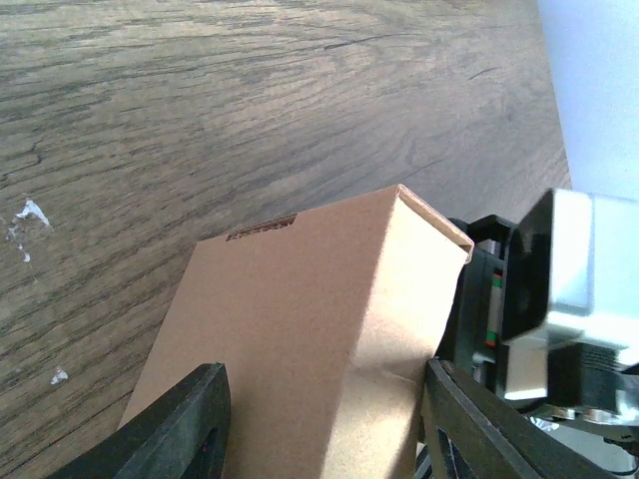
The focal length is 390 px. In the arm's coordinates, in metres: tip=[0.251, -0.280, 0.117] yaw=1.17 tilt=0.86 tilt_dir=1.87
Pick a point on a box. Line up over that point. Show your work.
Box: at (320, 304)
Going straight down, the gripper lands at: (326, 385)
Error right in the picture ≈ -0.002 m
Error up in the picture ≈ 0.020 m
Picture right, in the arm's axes = (cos(yaw), sin(yaw)) = (cos(1.17), sin(1.17)) = (0.390, 0.921)
Picture up, in the arm's axes = (-sin(yaw), cos(yaw)) = (-0.921, 0.390)
Move = error right × picture right + error up × picture up = -0.002 × (0.390, 0.921) + 0.020 × (-0.921, 0.390) = (-0.019, 0.006) m
Target = tip + move = (0.251, -0.280) + (-0.019, 0.006) = (0.232, -0.274) m
Distance to move = √((-0.019)² + 0.006²) = 0.01992 m
Lined up before moving (within 0.02 m)? 0.01992 < 0.02, so yes
